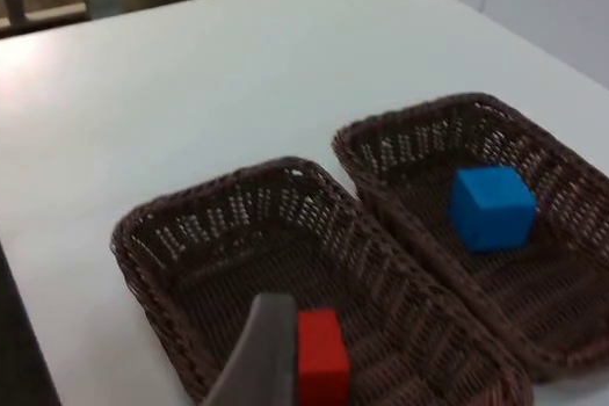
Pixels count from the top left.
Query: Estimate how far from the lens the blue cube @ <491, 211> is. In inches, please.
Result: Its depth is about 22.5 inches.
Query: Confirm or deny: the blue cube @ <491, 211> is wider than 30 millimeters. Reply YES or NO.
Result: YES.
